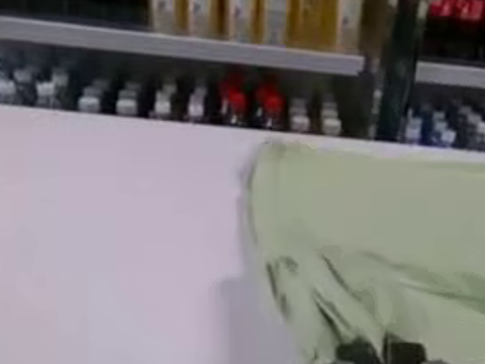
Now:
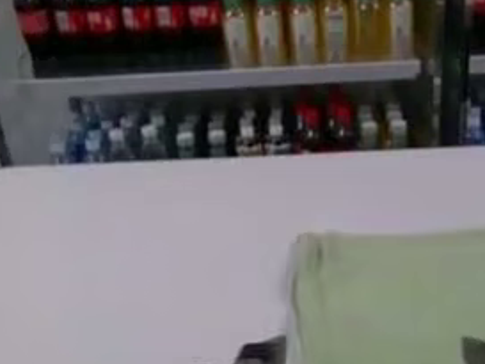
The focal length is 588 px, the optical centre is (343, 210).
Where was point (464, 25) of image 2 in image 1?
[416, 27]
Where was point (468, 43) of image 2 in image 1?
[417, 47]
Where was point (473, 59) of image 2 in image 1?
[421, 65]
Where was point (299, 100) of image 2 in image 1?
[226, 82]
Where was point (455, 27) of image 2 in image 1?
[406, 27]
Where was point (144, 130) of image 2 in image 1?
[41, 87]
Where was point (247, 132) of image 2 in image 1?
[163, 107]
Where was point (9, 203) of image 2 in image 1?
out of view
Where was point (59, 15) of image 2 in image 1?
out of view
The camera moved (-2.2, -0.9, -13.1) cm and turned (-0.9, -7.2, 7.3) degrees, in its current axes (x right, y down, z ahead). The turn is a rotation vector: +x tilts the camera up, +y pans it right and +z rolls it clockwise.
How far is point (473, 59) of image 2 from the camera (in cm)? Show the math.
Match in image 1: (421, 65)
Lens distortion: small
Corrected for the turn = (421, 65) rotated by (0.9, 7.2, -7.3) degrees = (478, 38)
Shift in y = 38 − 59 = -21 px
Pixels from centre = 38 − 210 = -172 px
Depth = (focal length × move down − pixels from centre × move ahead) ÷ shift = (588 × (-0.9) − (-172) × (-13.1)) ÷ (-21) = (-529.2 − 2253.2) ÷ (-21) = -2782.4 ÷ (-21) = 132.5 cm
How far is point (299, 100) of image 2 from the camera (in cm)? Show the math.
Match in image 1: (226, 82)
Lens distortion: small
Corrected for the turn = (226, 82) rotated by (0.9, 7.2, -7.3) degrees = (285, 86)
Shift in x = 285 − 299 = -14 px
Pixels from centre = 285 − 343 = -58 px
Depth = (focal length × move right − pixels from centre × move ahead) ÷ shift = (588 × (-2.2) − (-58) × (-13.1)) ÷ (-14) = (-1293.6 − 759.8) ÷ (-14) = -2053.4 ÷ (-14) = 146.7 cm
